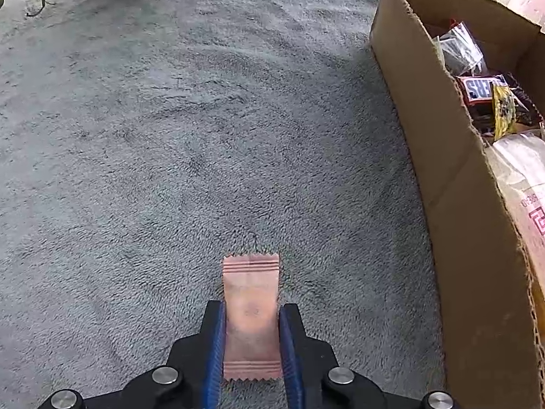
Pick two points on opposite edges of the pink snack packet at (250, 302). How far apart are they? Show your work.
True span ≈ 5.0 cm
Edge pixels: (249, 254), (253, 379)
Span in pixels = sqrt((253 - 249)^2 + (379 - 254)^2) = 125 px
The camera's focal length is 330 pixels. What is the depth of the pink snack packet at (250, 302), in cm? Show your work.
Depth = focal length * true span / span in pixels = 330 * 5.0 / 125 = 13.2 cm
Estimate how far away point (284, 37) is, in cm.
20.8
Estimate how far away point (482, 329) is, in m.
0.097
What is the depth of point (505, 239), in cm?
8.5
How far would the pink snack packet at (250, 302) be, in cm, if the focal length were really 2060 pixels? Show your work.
Depth = focal length * true span / span in pixels = 2060 * 5.0 / 125 = 82.4 cm
